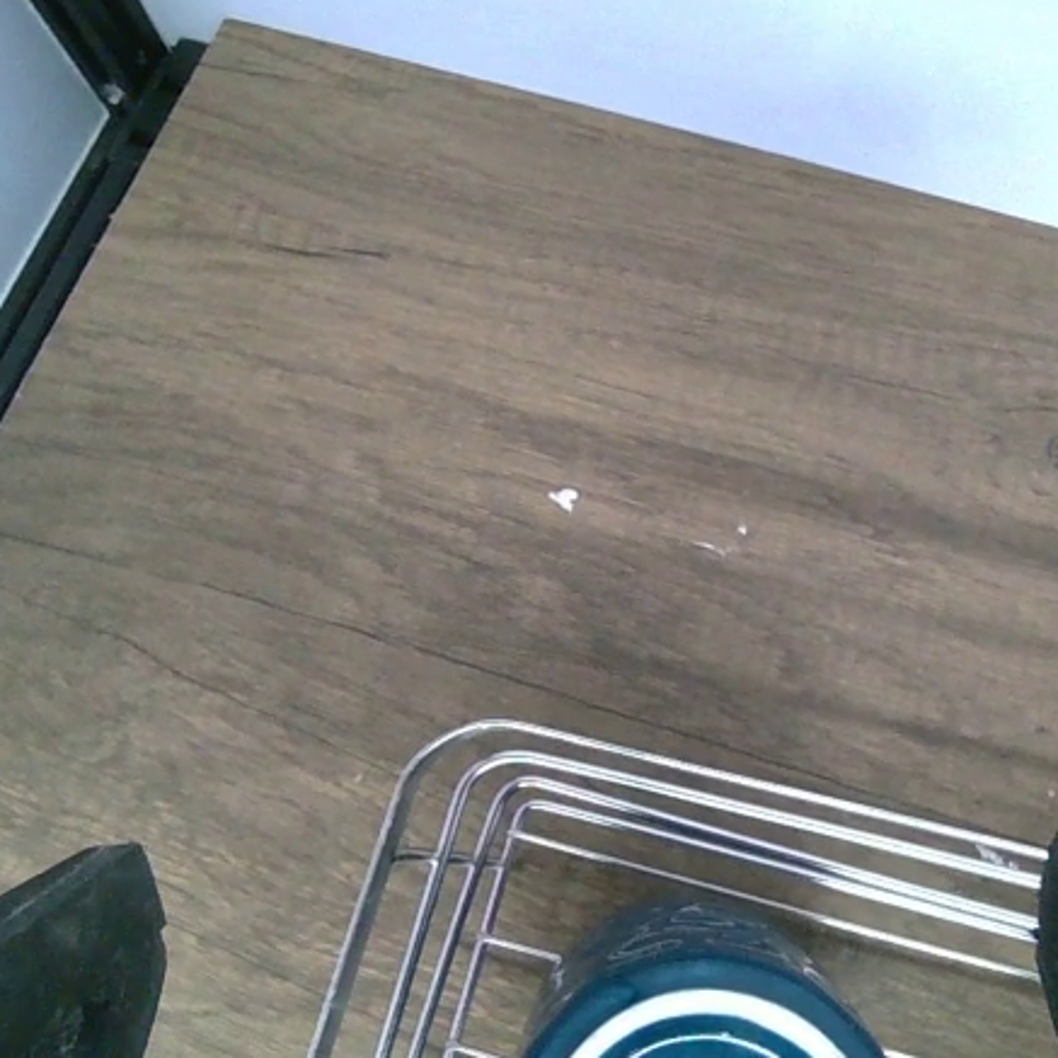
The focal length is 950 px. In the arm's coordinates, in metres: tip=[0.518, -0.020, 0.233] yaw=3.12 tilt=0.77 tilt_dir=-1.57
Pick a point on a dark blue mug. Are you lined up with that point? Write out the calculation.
Dark blue mug: pixel (688, 1015)
Going straight down, the gripper lands at: (616, 886)
Offset right in the image: about 0.015 m
Offset up in the image: about -0.024 m
Image right, in the arm's axes = (cos(yaw), sin(yaw)) = (cos(3.12), sin(3.12)) = (-1.000, 0.022)
Image up, in the arm's axes = (-sin(yaw), cos(yaw)) = (-0.022, -1.000)
Move = offset right * image right + offset up * image up = 0.015 * (-1.000, 0.022) + (-0.024) * (-0.022, -1.000) = (-0.014, 0.024) m
New position = tip + move = (0.518, -0.020) + (-0.014, 0.024) = (0.504, 0.004) m
Distance to move = sqrt((-0.014)^2 + 0.024^2) = 0.028 m
Lined up (within 0.02 m)? 0.028 >= 0.02, so no
